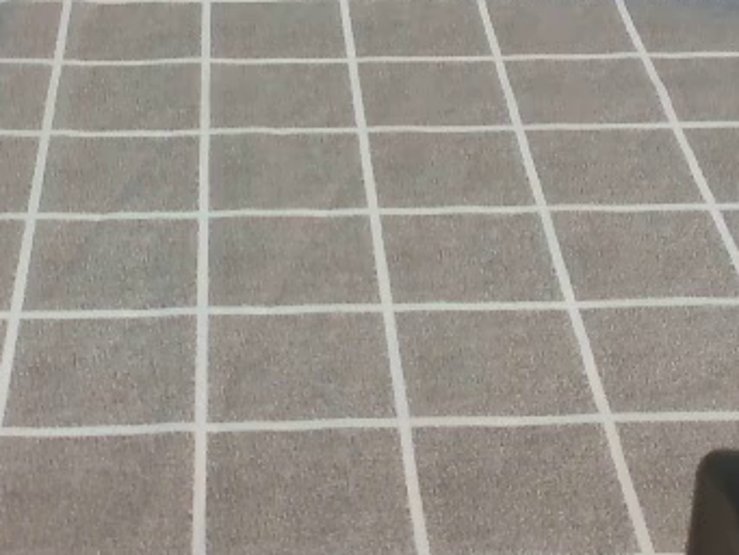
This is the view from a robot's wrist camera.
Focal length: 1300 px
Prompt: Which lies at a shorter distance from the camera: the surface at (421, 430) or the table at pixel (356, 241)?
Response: surface at (421, 430)

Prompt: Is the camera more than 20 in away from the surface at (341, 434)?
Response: no

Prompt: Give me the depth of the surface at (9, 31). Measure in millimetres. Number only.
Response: 443

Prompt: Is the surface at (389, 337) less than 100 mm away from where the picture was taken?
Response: no

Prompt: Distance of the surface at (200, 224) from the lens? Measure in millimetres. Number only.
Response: 375

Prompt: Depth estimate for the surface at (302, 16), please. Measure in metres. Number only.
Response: 0.460

